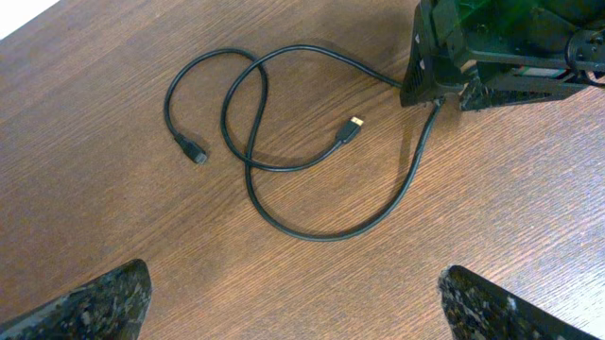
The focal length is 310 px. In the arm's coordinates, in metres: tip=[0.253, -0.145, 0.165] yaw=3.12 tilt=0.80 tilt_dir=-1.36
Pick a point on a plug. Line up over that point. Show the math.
Plug: at (192, 149)
Where the gripper would land: (349, 273)
Gap right in the image ≈ -0.154 m
Gap up in the image ≈ 0.119 m
Image right, in the arm's axes = (cos(yaw), sin(yaw)) = (cos(3.12), sin(3.12)) = (-1.000, 0.022)
Image up, in the arm's axes = (-sin(yaw), cos(yaw)) = (-0.022, -1.000)
Move = gap right * image right + gap up * image up = -0.154 * (-1.000, 0.022) + 0.119 * (-0.022, -1.000) = (0.151, -0.122) m
Goal = tip + move = (0.253, -0.145) + (0.151, -0.122) = (0.404, -0.267) m
Length of the move = sqrt(0.151^2 + (-0.122)^2) = 0.194 m
Lined up before moving (within 0.02 m)? 0.194 >= 0.02, so no
